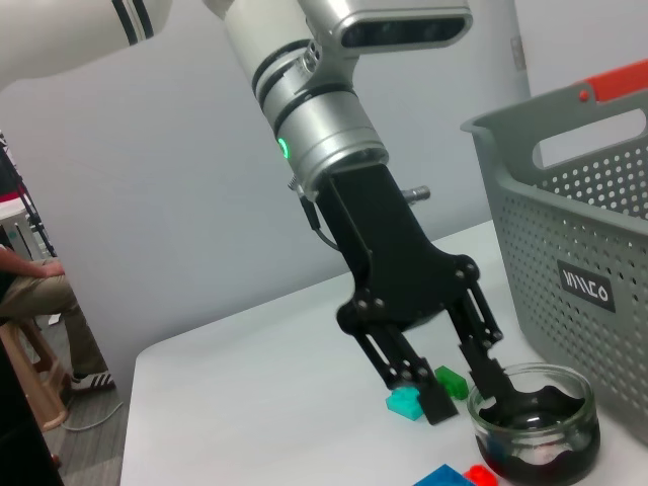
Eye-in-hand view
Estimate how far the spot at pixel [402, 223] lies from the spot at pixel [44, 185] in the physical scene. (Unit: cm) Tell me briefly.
About 56.4 cm, straight-line.
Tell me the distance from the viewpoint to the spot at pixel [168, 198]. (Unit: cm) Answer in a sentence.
It's 80.7 cm away.
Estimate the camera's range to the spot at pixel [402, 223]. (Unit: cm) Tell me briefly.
Roughly 38.2 cm.
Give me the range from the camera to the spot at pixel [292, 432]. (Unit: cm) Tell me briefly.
Estimated at 52.1 cm.
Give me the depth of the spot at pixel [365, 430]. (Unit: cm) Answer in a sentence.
Its depth is about 49.1 cm.
